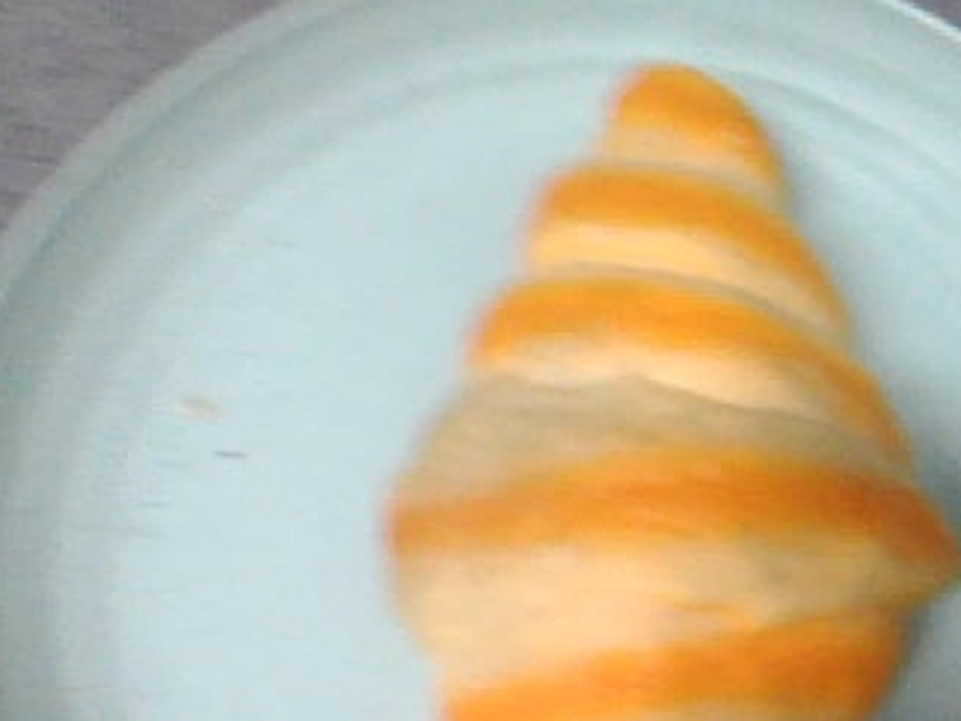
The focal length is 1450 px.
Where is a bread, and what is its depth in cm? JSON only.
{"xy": [656, 556], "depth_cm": 19.3}
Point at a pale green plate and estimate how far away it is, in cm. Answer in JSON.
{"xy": [96, 514], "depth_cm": 24.4}
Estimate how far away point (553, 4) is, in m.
0.266
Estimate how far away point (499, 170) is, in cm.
26.8
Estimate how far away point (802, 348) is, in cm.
21.2
